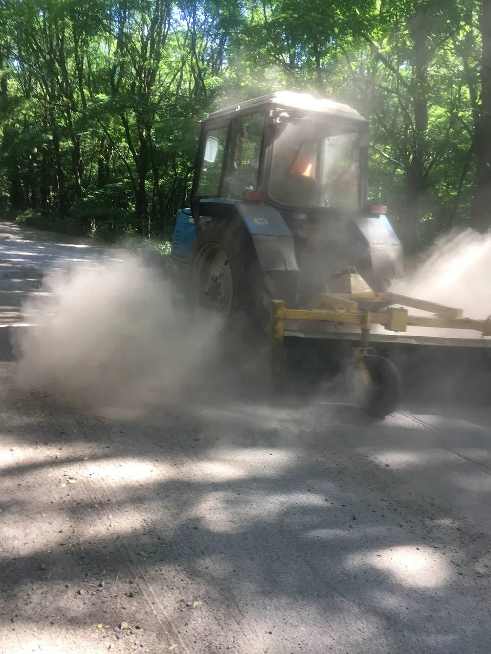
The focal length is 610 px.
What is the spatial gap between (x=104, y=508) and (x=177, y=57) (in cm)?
2286

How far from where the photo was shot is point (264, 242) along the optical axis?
5.52 meters

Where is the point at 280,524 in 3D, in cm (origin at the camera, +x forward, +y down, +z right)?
(316, 103, 18)

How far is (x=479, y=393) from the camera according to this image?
215 inches

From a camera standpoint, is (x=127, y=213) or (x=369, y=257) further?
(x=127, y=213)

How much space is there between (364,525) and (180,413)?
198 centimetres

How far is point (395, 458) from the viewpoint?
4.10m

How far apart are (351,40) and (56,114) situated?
14921 mm

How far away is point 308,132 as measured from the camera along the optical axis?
6262 mm

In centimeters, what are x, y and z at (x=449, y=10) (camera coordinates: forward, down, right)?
(1084, -566, 365)

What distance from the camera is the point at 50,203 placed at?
36.1 metres

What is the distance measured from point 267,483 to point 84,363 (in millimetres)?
2846

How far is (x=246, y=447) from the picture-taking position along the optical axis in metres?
4.15

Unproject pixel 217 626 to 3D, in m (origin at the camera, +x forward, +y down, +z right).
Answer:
(2.40, 1.18, -0.11)

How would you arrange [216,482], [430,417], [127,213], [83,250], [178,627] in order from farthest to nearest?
[127,213] > [83,250] > [430,417] > [216,482] > [178,627]

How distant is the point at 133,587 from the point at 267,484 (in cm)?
120

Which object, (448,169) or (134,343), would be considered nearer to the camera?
(134,343)

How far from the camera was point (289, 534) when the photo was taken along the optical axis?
307cm

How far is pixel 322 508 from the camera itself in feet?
11.0

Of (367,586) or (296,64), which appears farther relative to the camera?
(296,64)

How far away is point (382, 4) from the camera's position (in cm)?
1322

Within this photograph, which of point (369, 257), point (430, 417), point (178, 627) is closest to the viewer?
point (178, 627)

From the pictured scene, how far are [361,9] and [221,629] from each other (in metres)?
14.2
